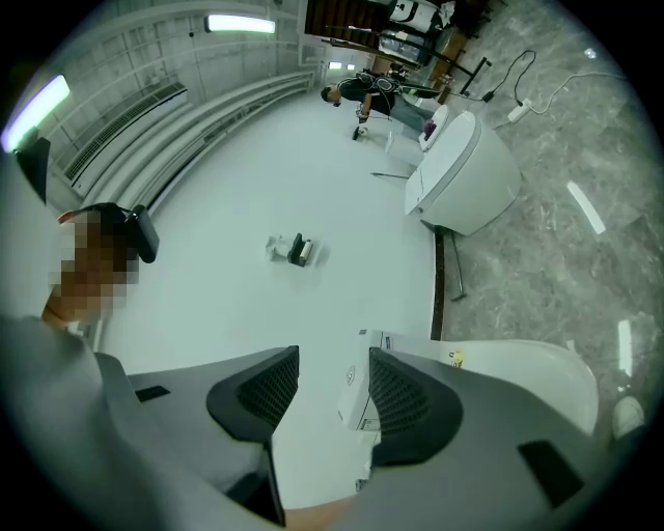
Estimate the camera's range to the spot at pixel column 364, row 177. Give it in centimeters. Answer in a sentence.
Looking through the camera, the spot at pixel column 364, row 177 is about 127.0cm away.
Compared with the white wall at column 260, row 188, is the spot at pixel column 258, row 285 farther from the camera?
no
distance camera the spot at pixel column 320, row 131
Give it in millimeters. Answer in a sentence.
Relative to the camera, the spot at pixel column 320, row 131 sits at a depth of 1490mm.
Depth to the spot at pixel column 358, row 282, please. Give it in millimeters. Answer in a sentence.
The spot at pixel column 358, row 282 sits 931mm from the camera.
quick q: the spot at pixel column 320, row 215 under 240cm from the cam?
yes
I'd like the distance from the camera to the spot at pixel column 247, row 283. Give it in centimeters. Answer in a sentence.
Looking through the camera, the spot at pixel column 247, row 283 is about 83.4cm away.
